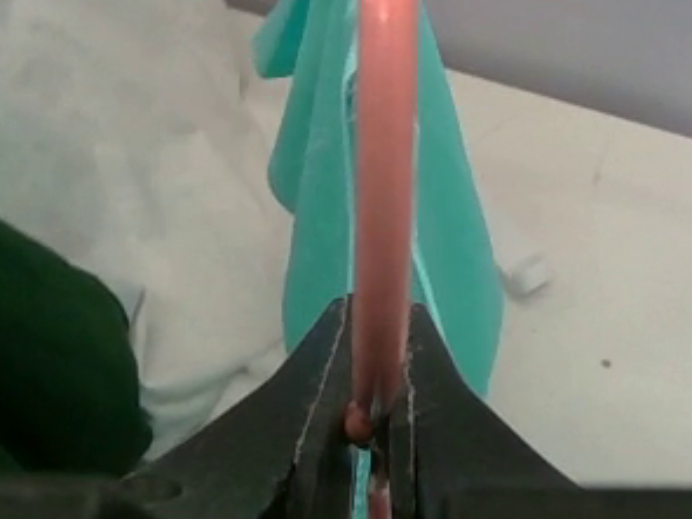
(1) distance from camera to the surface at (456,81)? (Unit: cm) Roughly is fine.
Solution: About 79 cm.
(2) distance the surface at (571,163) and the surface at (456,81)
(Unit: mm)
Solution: About 136 mm.
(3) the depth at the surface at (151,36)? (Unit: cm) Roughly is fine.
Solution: About 67 cm.
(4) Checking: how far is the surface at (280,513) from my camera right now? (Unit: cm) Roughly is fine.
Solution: About 8 cm.
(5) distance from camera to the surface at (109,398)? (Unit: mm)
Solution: About 501 mm.
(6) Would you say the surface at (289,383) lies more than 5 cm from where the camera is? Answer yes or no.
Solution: Yes.
